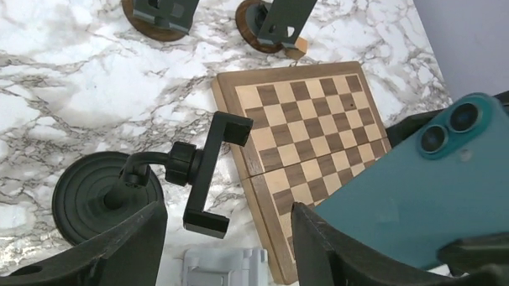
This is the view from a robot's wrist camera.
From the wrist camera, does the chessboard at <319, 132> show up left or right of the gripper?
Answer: right
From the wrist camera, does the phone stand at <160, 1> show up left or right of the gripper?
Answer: left
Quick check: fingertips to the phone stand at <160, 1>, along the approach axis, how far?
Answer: 31.4 cm
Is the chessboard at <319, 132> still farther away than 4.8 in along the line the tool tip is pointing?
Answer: yes
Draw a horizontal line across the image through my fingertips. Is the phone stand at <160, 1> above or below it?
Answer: above
